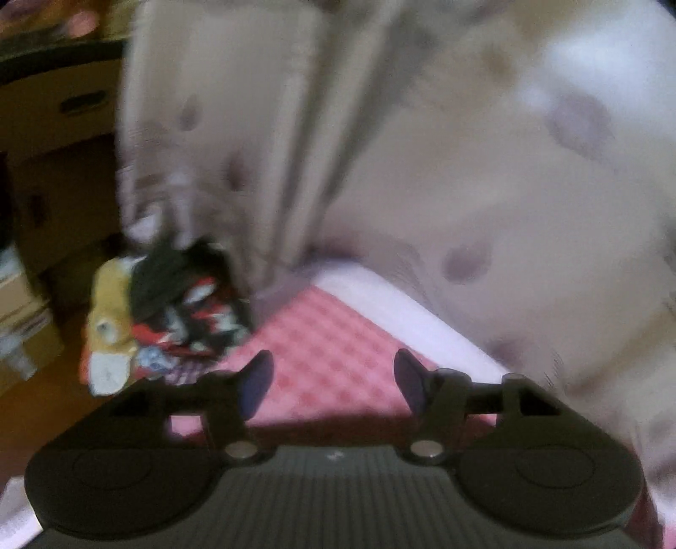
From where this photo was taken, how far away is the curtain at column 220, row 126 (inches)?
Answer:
Roughly 16.4in.
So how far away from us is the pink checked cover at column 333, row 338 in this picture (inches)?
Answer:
It's about 15.3in away.
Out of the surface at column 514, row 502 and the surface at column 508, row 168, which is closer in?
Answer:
The surface at column 514, row 502 is closer.
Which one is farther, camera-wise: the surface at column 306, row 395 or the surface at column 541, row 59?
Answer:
The surface at column 306, row 395 sits farther back.
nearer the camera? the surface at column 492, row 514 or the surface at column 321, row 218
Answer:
Should be the surface at column 492, row 514.
